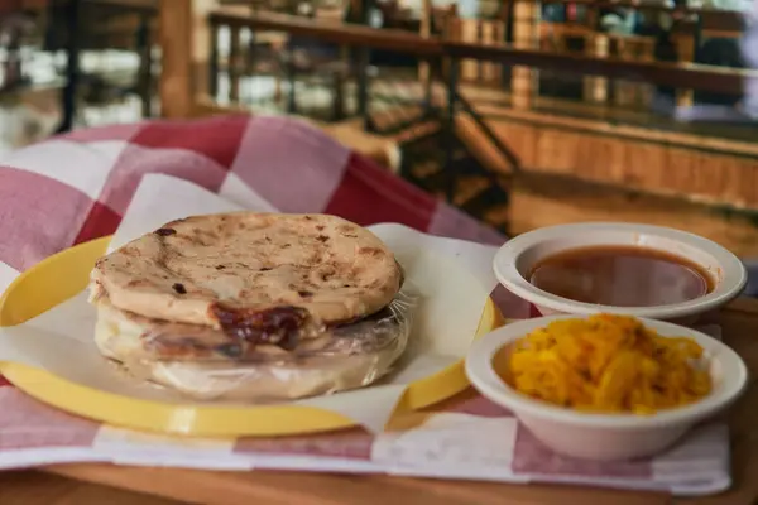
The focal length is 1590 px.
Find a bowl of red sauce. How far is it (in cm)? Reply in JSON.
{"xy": [620, 270], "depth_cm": 80.7}
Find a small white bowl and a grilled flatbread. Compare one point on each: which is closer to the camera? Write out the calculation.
Small white bowl: at (603, 427), depth ≈ 62.7 cm
Grilled flatbread: at (253, 273), depth ≈ 72.4 cm
Depths: 62.7 < 72.4
Closer: small white bowl
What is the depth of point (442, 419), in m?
0.678
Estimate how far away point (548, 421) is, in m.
0.633
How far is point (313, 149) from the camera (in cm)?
105.6
